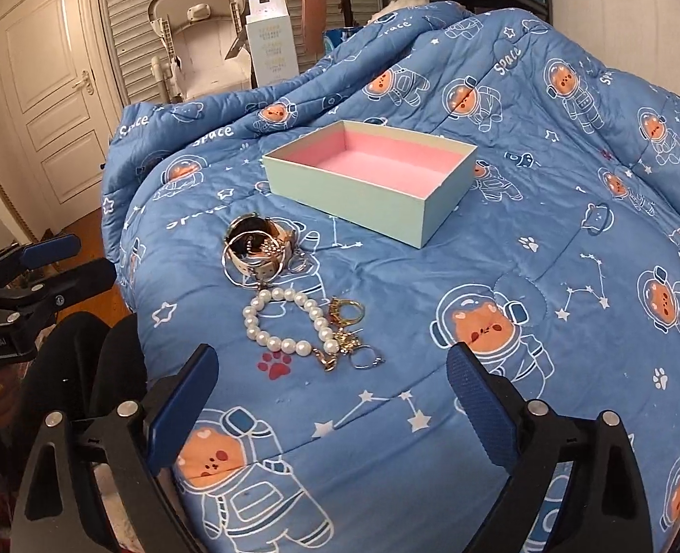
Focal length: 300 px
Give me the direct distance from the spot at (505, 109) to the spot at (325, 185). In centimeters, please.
35.6 centimeters.

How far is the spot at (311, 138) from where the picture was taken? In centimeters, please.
35.5 centimeters.

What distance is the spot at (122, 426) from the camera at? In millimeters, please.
56 millimeters.

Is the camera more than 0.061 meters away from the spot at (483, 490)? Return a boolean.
True

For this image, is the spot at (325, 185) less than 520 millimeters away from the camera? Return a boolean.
True

